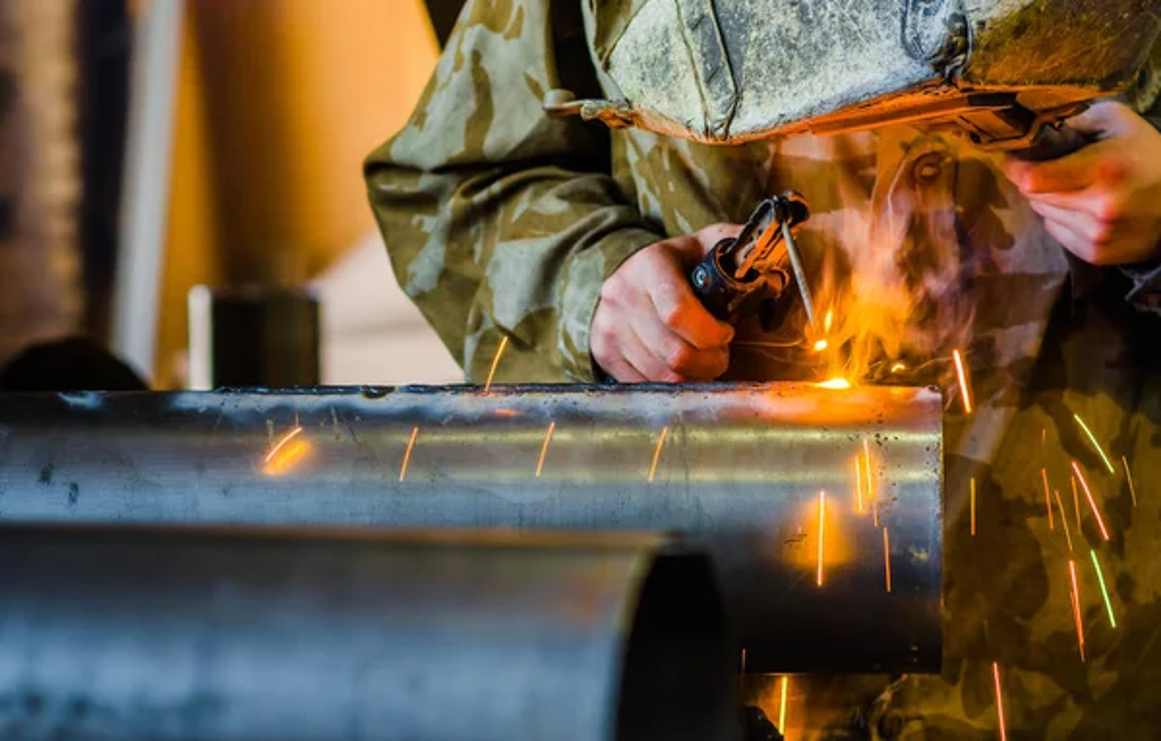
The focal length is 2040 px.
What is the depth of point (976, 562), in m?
1.412
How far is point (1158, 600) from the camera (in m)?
1.425
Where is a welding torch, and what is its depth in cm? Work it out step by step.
Pixel: (755, 262)
Endpoints: (711, 312), (805, 202)
Apparent size = √((805 - 711)² + (312 - 202)²) = 145 px
Real size ≈ 9.0 cm
Distance = focal length · real size / apparent size = 2040 · 9.0 / 145 = 126.6 cm
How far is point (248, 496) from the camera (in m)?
1.093
